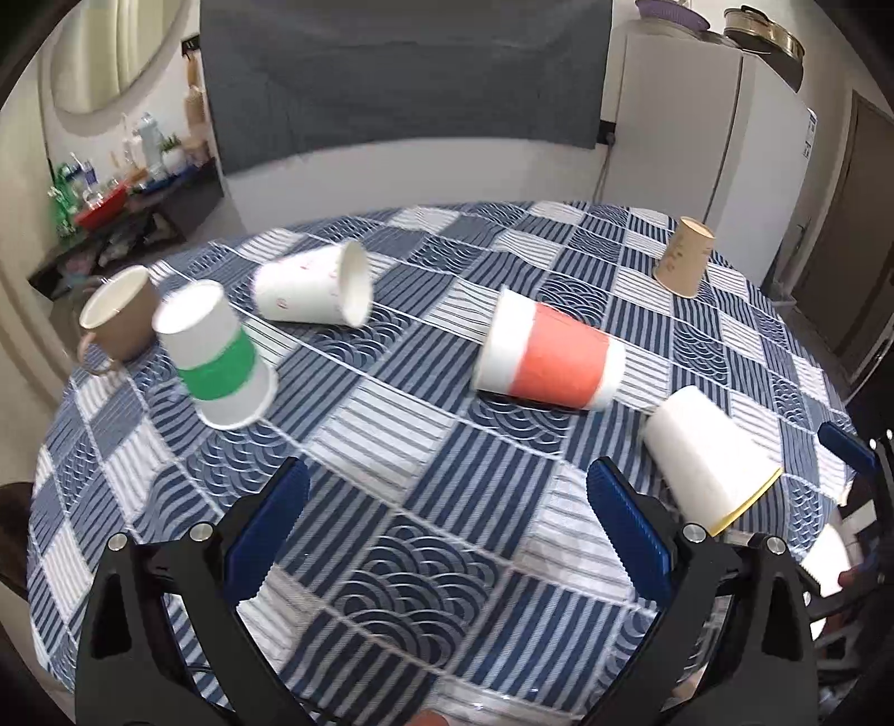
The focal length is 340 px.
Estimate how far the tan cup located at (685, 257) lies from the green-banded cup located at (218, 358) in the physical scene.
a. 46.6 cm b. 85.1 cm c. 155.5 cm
a

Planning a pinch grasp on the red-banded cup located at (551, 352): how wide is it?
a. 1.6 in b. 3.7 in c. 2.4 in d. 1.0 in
c

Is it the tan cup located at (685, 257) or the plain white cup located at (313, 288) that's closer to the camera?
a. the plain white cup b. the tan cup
a

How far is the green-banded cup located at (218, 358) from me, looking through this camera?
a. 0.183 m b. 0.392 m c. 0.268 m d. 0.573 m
a

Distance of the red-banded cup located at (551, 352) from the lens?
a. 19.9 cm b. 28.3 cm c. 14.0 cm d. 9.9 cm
a

